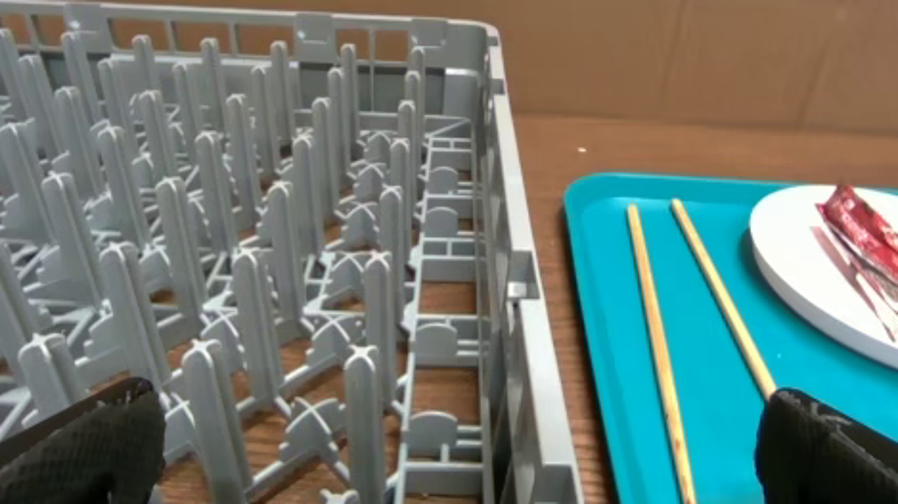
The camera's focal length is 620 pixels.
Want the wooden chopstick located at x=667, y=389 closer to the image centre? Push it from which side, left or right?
right

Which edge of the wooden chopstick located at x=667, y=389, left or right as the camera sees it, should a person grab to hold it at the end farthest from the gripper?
right

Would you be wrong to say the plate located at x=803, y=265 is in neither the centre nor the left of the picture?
no

